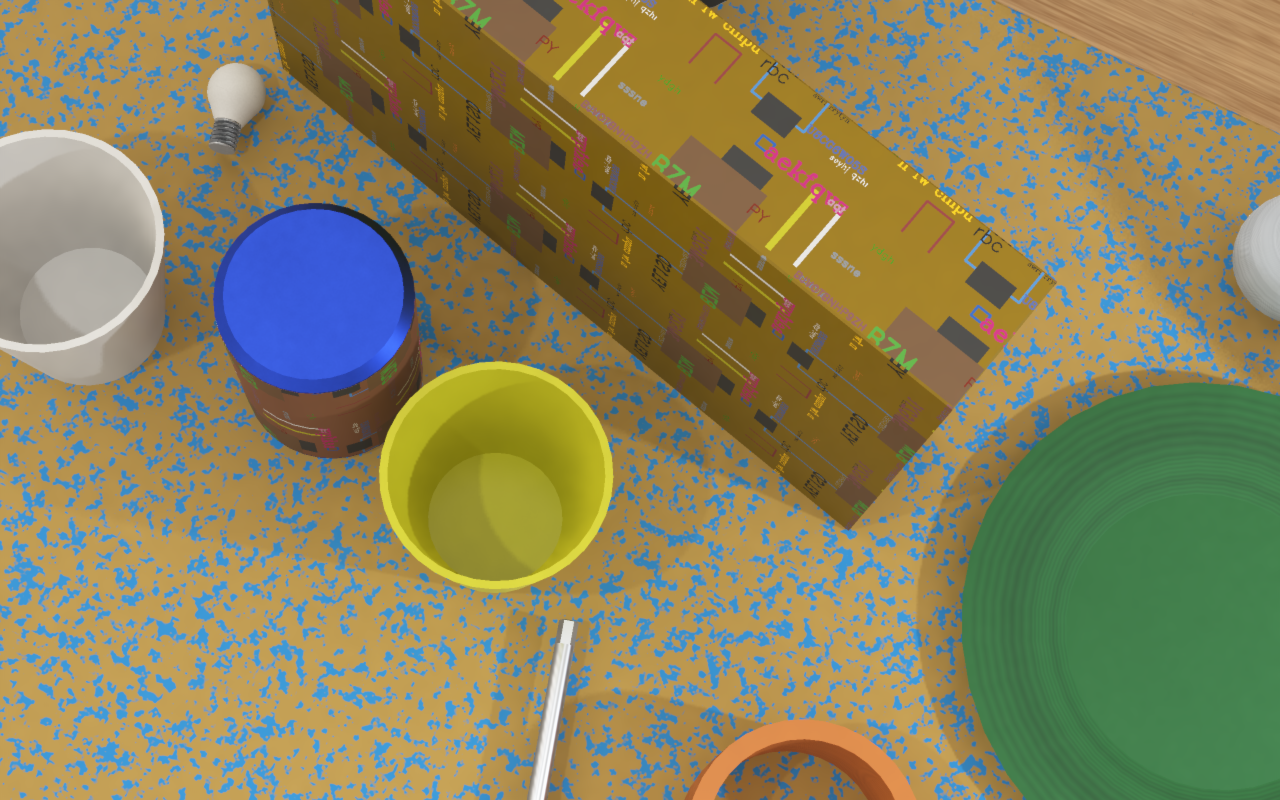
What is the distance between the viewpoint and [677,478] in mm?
856

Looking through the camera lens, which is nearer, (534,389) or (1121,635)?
(534,389)

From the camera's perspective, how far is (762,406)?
0.801 m

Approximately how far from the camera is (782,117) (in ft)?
2.255

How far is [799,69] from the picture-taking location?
0.910 m

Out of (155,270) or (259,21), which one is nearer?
(155,270)

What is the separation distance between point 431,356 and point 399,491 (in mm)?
96

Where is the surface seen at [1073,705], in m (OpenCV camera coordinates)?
(0.178, 0.125, 0.837)

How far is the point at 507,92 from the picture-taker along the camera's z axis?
0.718 m

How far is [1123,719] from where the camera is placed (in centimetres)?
83.9

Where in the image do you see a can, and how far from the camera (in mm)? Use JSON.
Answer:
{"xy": [320, 327], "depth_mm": 748}

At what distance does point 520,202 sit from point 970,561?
0.236 m

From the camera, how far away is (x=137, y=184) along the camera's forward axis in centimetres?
78.0

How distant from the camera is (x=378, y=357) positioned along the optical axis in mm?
748

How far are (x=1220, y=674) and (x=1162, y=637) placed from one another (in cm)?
2.8

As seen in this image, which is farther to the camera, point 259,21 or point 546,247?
point 259,21

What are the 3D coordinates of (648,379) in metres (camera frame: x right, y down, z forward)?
(0.004, -0.009, 0.867)

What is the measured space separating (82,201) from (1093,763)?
46.8cm
